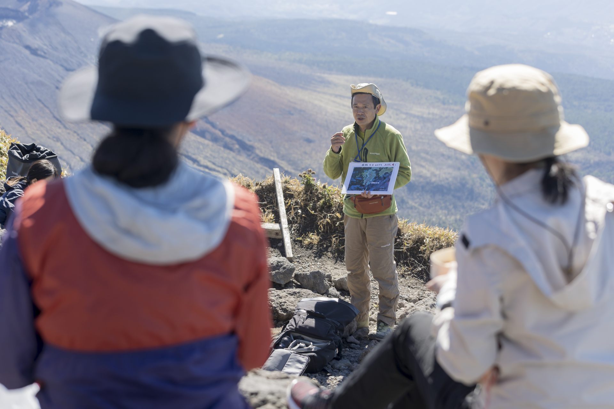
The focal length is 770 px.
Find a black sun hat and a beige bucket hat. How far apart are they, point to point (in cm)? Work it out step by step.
Black sun hat: pixel (151, 78), depth ≈ 142.6 cm
Beige bucket hat: pixel (513, 116), depth ≈ 154.6 cm
Difference across the image ≈ 70.1 cm
Depth difference = 154.6 - 142.6 = 12.0 cm
Total distance = √(difference across the image² + depth difference²) = √(70.1² + 12.0²) = 71.1 cm
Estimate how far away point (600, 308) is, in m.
1.50
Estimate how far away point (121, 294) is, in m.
1.39
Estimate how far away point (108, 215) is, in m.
1.38
